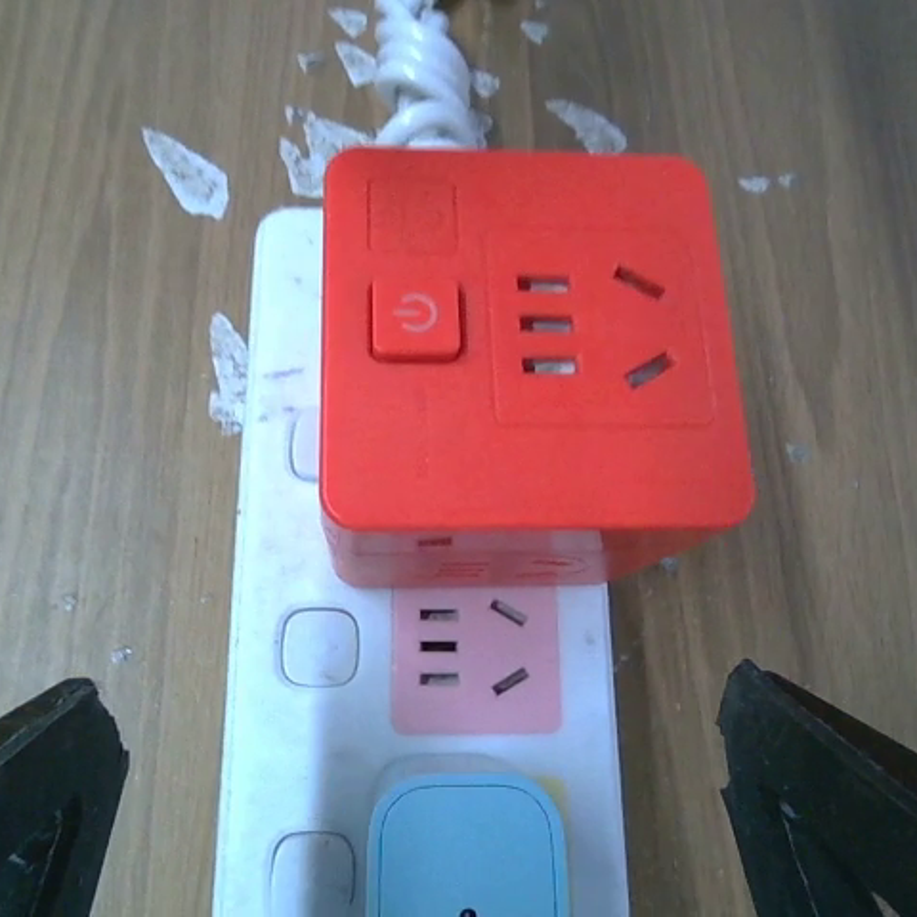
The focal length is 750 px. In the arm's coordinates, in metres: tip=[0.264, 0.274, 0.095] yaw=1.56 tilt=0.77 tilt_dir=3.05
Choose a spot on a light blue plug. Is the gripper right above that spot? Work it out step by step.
Light blue plug: at (463, 845)
Going straight down, the gripper lands at: (401, 713)
Error right in the image ≈ 0.006 m
Error up in the image ≈ -0.017 m
Image right, in the arm's axes = (cos(yaw), sin(yaw)) = (cos(1.56), sin(1.56)) = (0.011, 1.000)
Image up, in the arm's axes = (-sin(yaw), cos(yaw)) = (-1.000, 0.011)
Move = error right × image right + error up × image up = 0.006 × (0.011, 1.000) + (-0.017) × (-1.000, 0.011) = (0.017, 0.006) m
Goal = tip + move = (0.264, 0.274) + (0.017, 0.006) = (0.281, 0.280) m
Length of the move = √(0.017² + 0.006²) = 0.018 m
Lined up (within 0.02 m)? 0.018 < 0.02, so yes
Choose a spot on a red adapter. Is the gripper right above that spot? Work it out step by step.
Red adapter: at (535, 425)
Going straight down, the gripper lands at: (401, 713)
Error right in the image ≈ 0.016 m
Error up in the image ≈ 0.037 m
Image right, in the arm's axes = (cos(yaw), sin(yaw)) = (cos(1.56), sin(1.56)) = (0.011, 1.000)
Image up, in the arm's axes = (-sin(yaw), cos(yaw)) = (-1.000, 0.011)
Move = error right × image right + error up × image up = 0.016 × (0.011, 1.000) + 0.037 × (-1.000, 0.011) = (-0.037, 0.016) m
Goal = tip + move = (0.264, 0.274) + (-0.037, 0.016) = (0.227, 0.290) m
Length of the move = √((-0.037)² + 0.016²) = 0.040 m
Lined up (within 0.02 m)? 0.040 ≥ 0.02, so no
